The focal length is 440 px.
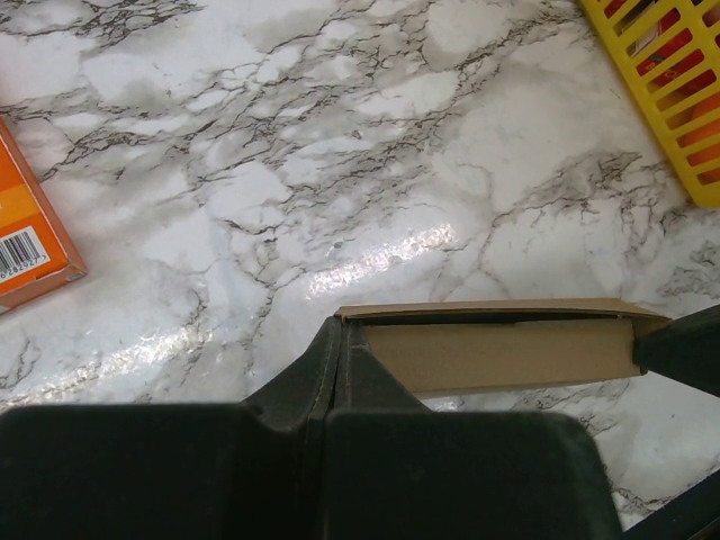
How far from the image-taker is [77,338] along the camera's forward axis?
0.687ft

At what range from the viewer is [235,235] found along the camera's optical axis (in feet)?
0.776

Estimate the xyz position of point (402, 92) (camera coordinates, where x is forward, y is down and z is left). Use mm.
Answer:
(278, -115, -25)

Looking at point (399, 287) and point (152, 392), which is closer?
point (152, 392)

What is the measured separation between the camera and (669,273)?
0.976 feet

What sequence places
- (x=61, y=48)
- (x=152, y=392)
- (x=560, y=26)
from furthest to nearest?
(x=560, y=26) > (x=61, y=48) > (x=152, y=392)

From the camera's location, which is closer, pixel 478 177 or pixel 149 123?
pixel 149 123

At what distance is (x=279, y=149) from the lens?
252 mm

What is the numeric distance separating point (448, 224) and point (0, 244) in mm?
223

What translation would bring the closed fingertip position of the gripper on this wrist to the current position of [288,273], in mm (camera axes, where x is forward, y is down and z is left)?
(90, -20, 34)

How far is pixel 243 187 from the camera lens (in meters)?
0.243

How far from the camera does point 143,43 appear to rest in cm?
24.6

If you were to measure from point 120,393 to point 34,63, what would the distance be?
17.9cm

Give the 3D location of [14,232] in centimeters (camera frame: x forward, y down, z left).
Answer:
(19.0, -1.9, 15.2)

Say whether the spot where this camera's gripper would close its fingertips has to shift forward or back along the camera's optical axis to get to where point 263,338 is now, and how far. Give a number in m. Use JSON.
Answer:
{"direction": "forward", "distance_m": 0.080}

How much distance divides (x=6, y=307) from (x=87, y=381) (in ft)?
0.159

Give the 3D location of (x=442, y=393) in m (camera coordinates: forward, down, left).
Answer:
(0.156, 0.042, -0.028)

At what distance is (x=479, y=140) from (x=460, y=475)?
0.281 meters

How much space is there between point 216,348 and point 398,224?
0.400 feet

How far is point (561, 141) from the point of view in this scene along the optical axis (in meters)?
0.299

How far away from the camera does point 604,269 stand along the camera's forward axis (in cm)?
28.6

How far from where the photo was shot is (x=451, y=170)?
0.275m

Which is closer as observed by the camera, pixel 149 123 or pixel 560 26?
pixel 149 123

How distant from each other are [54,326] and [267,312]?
0.328 ft

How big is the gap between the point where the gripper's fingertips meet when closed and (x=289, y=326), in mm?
91

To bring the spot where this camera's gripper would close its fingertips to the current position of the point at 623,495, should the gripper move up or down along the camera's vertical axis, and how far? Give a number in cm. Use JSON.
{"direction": "down", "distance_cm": 11.1}

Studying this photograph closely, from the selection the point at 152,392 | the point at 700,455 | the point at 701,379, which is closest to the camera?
the point at 701,379
